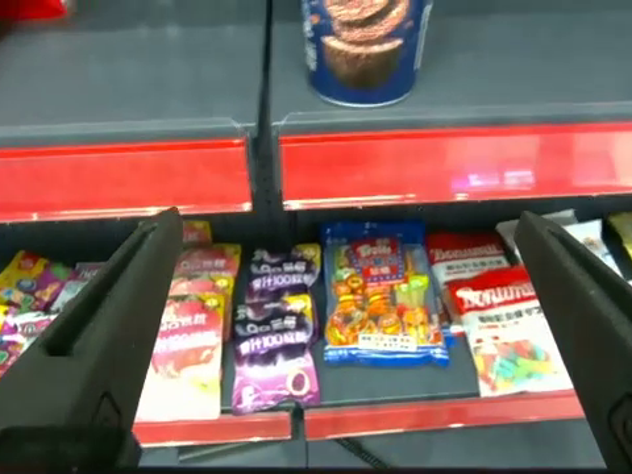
Input: Please report the distance between the lens and point (371, 412). Tell me briefly.
Output: Somewhere near 20.3 inches.
Input: what is the distance from camera to point (437, 115) minus the distance to point (59, 348)
Tell me briefly.
Output: About 5.7 inches further away.
Input: Range to point (365, 171)? Tell me briefly.
Output: It's roughly 9.0 inches from the lens.
Input: Depth estimate for point (310, 225), please. Tell me briefly.
Output: It's about 26.7 inches away.
Input: Roughly how far is point (532, 171) from point (466, 136) in the actual scene? Tell me briefly.
Output: Close to 1.7 inches.
Input: Looking at this photo, what's the depth of point (532, 171)? Tell me briefly.
Output: I'd say 9.1 inches.
